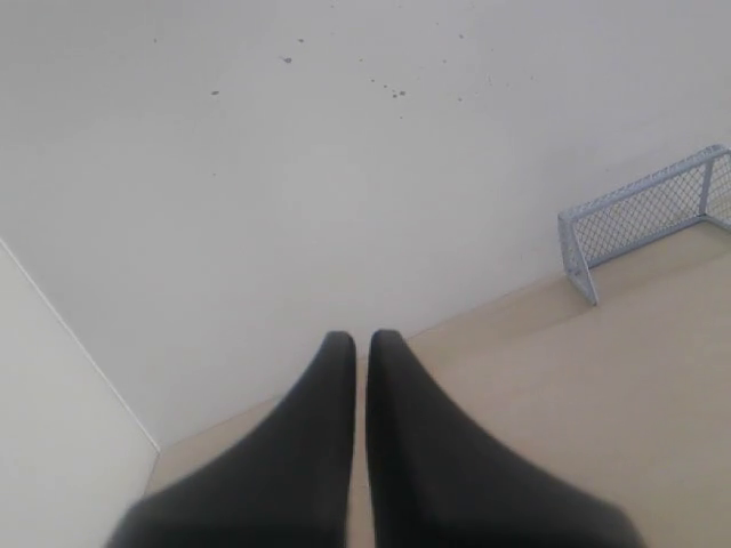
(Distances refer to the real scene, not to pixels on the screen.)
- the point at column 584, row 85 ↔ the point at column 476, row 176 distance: 0.17 m.
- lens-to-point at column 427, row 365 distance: 0.74 m.
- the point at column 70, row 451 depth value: 0.69 m.
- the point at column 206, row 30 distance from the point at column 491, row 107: 0.35 m.
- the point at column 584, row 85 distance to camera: 0.69 m.
